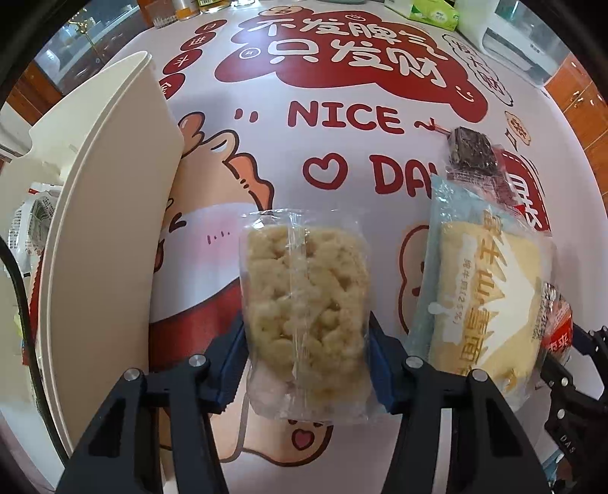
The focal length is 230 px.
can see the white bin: yep
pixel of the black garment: not in frame
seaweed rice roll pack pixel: seaweed rice roll pack not found
